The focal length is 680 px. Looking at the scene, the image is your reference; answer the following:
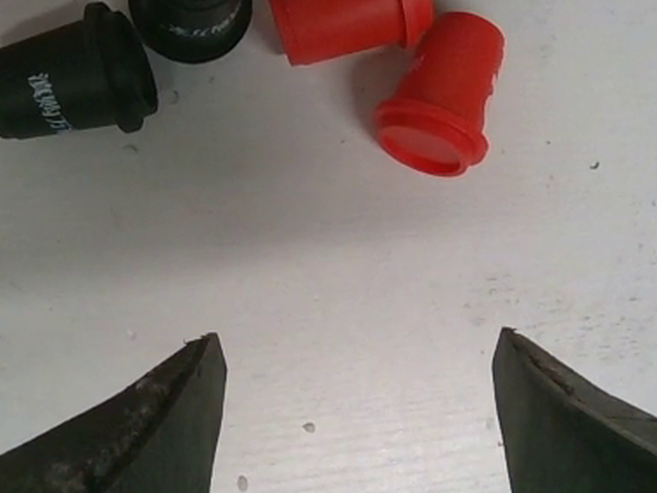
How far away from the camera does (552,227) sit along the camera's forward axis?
0.793 feet

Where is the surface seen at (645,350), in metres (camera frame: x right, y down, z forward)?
(0.119, 0.039, 0.254)

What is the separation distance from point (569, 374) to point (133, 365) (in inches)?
5.77

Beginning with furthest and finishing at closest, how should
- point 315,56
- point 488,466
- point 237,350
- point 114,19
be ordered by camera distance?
point 488,466 → point 237,350 → point 315,56 → point 114,19

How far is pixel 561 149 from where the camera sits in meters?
0.24

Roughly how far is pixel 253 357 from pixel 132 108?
9.0 centimetres

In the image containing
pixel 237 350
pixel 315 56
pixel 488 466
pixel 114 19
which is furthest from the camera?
pixel 488 466

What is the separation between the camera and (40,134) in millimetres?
190

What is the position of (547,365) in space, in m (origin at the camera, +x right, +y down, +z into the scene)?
(0.039, 0.021, 0.120)

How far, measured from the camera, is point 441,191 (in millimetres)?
232

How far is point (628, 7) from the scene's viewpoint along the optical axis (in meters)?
0.24

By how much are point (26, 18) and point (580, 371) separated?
0.726ft

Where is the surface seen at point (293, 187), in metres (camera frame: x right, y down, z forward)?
(-0.012, -0.019, 0.222)

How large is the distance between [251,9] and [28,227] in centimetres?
9.6

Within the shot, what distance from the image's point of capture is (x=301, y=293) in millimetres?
226

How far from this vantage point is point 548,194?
0.788 feet

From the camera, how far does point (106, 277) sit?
213mm

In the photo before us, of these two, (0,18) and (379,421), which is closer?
(0,18)

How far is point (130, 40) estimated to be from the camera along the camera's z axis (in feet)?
0.62

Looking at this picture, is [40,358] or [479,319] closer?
[40,358]

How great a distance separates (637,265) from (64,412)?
20.6 cm

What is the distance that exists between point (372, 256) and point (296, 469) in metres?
0.08

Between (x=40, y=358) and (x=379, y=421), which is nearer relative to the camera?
(x=40, y=358)
